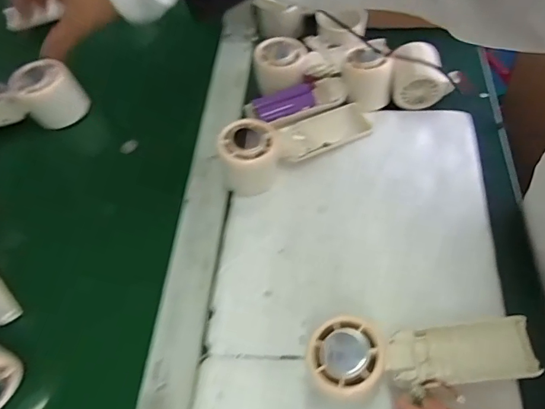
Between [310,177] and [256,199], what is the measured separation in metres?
0.058

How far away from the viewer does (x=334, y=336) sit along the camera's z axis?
309 mm

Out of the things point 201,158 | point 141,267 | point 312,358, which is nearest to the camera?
point 312,358

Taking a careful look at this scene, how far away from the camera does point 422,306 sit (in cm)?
35.7

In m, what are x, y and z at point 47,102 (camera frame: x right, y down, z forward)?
(-0.241, -0.111, 0.514)

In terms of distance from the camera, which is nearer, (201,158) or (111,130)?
(201,158)

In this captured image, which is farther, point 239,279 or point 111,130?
point 111,130

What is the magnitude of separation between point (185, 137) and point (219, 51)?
124 millimetres

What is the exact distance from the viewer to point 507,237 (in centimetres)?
38.7

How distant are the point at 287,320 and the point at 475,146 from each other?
10.40 inches

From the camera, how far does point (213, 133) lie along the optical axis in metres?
0.509

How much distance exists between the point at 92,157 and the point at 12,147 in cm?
8.2

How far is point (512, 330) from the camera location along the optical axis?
308 mm

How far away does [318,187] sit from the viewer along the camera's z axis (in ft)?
1.421

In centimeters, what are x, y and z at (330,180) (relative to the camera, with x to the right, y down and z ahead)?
(5.9, -2.5, 43.5)

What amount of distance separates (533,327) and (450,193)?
0.469 ft

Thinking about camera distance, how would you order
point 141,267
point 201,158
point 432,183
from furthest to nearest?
point 141,267
point 201,158
point 432,183

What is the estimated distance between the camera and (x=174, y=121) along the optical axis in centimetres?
60.4

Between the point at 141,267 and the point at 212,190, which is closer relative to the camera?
the point at 212,190

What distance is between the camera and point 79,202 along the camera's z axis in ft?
1.976

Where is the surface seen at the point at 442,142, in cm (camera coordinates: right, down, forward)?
(18.3, -6.6, 44.7)

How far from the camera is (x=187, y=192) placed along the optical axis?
47.4 centimetres

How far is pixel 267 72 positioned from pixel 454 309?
12.18 inches
